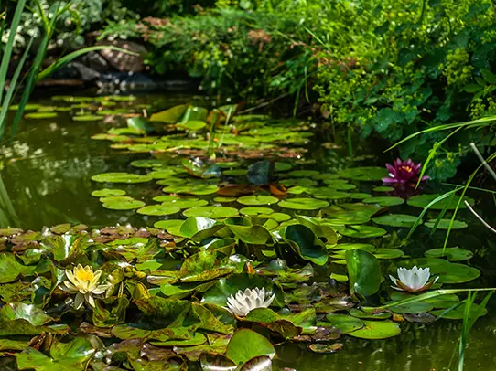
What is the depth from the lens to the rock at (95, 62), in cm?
653.1
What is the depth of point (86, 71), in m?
6.453
